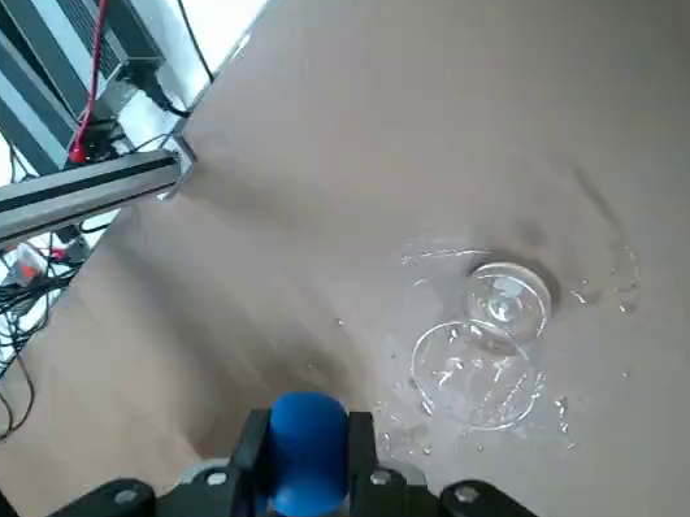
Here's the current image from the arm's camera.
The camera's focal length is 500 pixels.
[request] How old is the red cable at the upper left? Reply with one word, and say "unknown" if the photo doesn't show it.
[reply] unknown
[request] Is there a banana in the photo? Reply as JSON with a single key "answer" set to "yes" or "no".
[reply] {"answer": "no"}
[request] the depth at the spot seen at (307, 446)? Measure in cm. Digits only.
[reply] 13.1
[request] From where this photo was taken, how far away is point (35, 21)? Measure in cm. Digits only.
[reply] 53.6
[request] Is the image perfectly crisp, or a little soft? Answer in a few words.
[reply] A little soft
